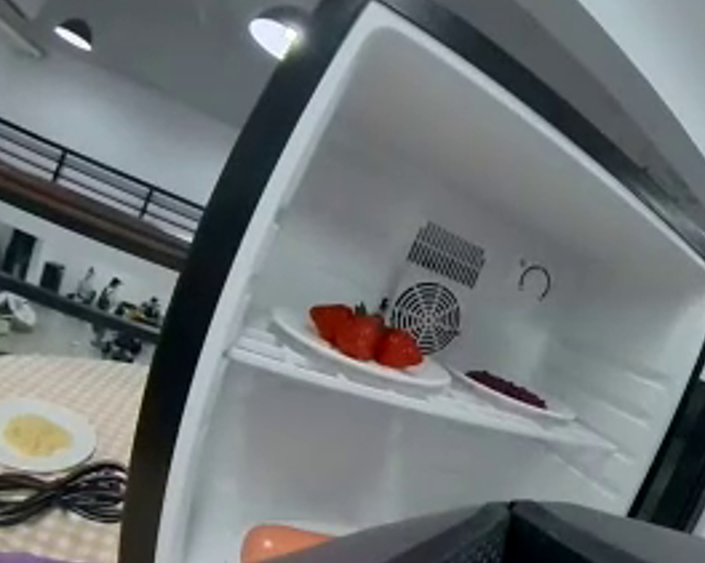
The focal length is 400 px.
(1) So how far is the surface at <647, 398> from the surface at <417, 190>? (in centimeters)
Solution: 30.4 centimeters
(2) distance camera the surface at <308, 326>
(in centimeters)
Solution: 31.8 centimeters
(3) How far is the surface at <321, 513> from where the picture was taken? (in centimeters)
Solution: 42.7 centimeters
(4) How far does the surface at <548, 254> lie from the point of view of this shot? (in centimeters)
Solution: 42.4 centimeters
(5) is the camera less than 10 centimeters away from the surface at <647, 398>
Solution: No
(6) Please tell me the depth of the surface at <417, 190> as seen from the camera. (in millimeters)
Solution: 388 millimeters
